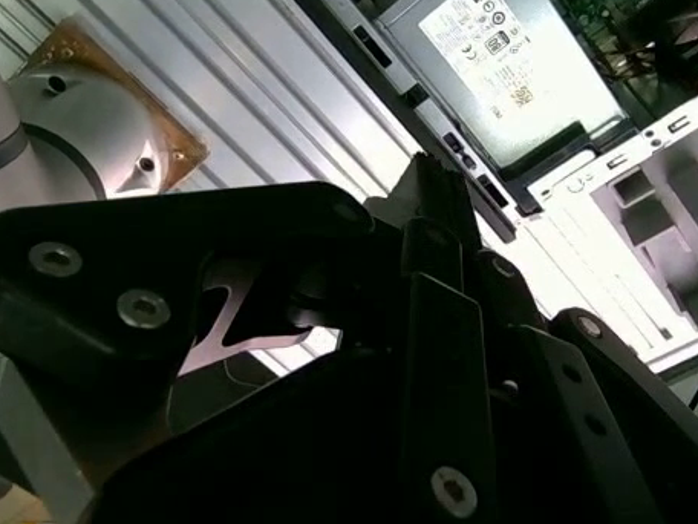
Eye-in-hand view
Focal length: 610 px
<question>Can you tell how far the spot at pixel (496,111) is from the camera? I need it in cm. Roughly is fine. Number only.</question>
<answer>34</answer>
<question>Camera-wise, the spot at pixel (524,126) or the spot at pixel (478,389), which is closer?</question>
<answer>spot at pixel (478,389)</answer>
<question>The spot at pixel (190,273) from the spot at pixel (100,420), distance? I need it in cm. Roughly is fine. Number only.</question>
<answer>2</answer>
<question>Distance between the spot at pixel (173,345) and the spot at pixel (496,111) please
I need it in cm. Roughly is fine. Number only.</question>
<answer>31</answer>
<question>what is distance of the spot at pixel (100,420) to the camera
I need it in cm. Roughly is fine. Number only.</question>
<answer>8</answer>
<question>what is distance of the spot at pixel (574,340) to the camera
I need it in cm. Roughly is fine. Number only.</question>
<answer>11</answer>
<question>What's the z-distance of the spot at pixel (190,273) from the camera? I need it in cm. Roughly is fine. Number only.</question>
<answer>9</answer>
